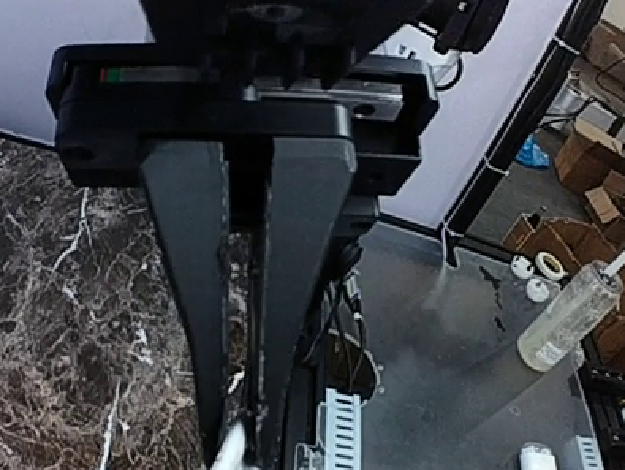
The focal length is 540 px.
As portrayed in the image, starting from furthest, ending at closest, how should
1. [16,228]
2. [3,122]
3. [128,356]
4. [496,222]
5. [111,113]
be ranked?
[496,222] > [3,122] > [16,228] > [128,356] > [111,113]

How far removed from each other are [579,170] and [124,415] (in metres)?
3.588

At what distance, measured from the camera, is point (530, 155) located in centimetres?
357.1

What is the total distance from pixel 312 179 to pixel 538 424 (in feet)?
2.108

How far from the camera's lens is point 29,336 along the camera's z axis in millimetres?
464

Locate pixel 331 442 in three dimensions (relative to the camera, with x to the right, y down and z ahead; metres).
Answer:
(0.022, 0.202, 0.508)

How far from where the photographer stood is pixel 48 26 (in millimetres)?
629

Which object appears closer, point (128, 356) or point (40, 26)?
point (128, 356)

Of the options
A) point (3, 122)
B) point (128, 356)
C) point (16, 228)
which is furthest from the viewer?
point (3, 122)

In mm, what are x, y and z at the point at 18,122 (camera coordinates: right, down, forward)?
(-444, -176, 731)

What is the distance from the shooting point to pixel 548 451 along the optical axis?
0.576 metres

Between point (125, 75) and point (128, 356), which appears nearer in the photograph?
point (125, 75)

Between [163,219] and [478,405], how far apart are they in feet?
1.944

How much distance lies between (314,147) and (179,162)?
1.21 inches

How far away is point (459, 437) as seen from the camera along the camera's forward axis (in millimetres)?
573

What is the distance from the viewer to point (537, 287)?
835mm

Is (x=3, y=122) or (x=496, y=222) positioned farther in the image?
(x=496, y=222)

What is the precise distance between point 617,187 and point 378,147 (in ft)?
12.398

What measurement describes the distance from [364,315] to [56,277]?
36.3 cm

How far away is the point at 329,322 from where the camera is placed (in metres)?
0.613

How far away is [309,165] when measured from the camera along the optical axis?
0.123m

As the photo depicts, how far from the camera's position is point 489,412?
61.9 centimetres

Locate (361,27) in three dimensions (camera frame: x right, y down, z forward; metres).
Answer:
(0.007, -0.028, 0.071)
